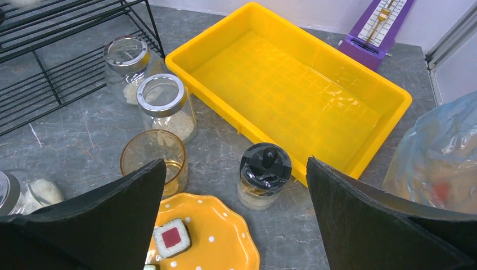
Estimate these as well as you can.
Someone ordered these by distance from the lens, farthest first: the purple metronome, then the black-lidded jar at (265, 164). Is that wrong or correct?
correct
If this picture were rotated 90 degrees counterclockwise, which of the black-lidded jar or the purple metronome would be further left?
the purple metronome
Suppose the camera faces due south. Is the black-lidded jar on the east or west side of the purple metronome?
east
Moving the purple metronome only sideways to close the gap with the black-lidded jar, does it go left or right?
left
